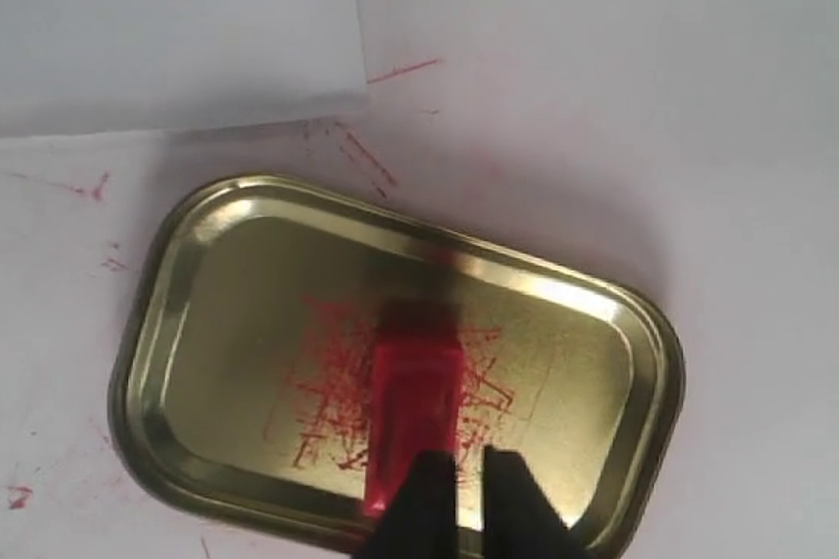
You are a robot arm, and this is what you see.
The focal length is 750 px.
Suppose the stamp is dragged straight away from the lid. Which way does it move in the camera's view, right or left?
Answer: right
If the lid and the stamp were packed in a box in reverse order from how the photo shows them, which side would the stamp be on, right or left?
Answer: left
